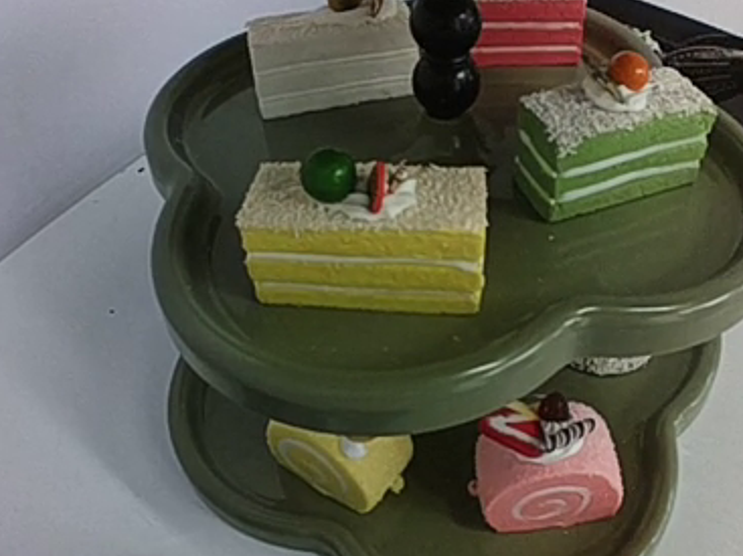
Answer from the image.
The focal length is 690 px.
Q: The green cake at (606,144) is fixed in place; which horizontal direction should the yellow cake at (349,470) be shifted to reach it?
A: right
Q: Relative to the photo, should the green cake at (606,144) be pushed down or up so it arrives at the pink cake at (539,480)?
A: down
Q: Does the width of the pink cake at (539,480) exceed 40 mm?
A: yep
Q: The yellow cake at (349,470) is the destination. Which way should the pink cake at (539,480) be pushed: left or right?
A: left
